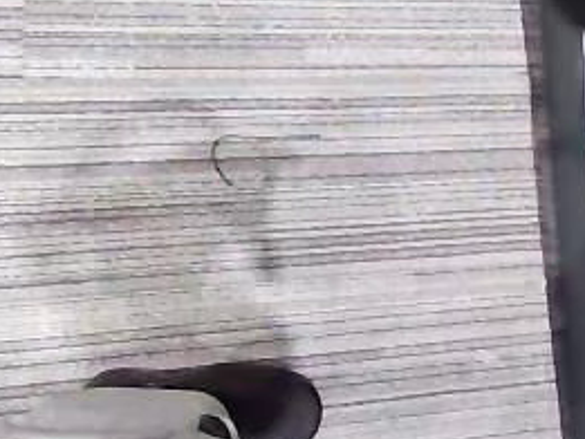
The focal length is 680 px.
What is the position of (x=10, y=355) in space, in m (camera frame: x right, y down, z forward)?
(-0.209, 0.099, 0.575)

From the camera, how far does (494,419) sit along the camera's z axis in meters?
0.584

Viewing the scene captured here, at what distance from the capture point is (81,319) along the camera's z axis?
57.8 centimetres

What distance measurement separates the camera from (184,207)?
587mm

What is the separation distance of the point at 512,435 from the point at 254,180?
12.16 inches

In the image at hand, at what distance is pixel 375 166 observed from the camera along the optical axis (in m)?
0.595

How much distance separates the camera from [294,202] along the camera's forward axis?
0.590m

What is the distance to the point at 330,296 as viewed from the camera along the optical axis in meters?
0.586

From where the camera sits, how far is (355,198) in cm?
59.2

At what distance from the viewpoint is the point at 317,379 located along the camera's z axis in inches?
22.90

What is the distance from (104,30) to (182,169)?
0.136 metres

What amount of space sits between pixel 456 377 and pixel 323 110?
0.842ft

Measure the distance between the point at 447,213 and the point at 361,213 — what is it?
3.03 inches

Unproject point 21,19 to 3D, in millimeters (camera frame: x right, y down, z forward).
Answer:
(-221, -168, 589)

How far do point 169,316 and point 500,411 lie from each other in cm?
28.8

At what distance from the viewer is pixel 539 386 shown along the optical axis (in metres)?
0.587

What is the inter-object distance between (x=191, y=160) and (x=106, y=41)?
124mm

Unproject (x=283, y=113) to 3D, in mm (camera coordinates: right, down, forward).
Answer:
(-7, -94, 595)
